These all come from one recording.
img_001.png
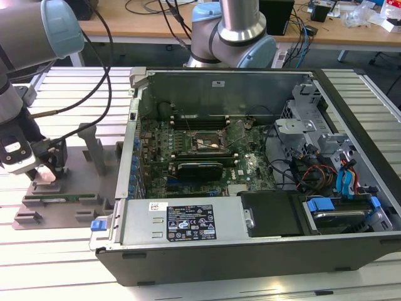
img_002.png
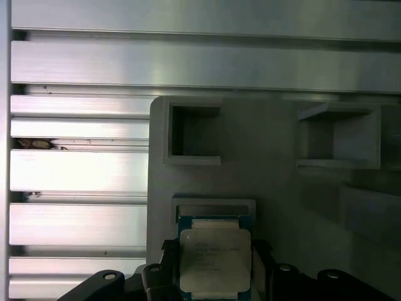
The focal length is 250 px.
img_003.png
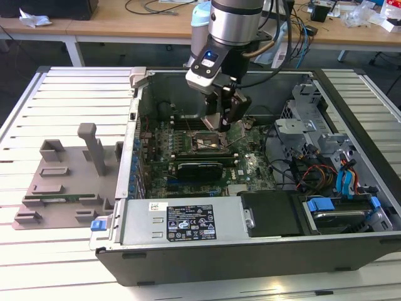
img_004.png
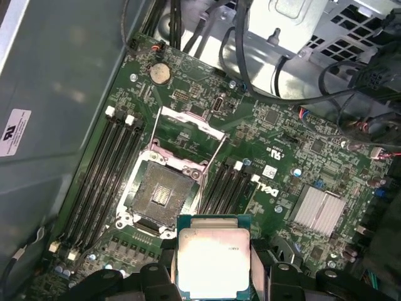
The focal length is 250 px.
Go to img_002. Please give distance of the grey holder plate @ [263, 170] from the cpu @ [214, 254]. Around 70 mm.
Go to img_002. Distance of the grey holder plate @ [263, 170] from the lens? Roughly 180 mm from the viewpoint.
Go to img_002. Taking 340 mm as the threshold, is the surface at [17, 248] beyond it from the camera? nope
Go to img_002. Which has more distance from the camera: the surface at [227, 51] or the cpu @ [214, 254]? Looks like the surface at [227, 51].
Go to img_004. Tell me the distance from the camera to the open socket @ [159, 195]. Maybe 261 mm.
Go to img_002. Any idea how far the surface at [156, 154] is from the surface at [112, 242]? Close to 75 mm.
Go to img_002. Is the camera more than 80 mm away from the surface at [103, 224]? yep
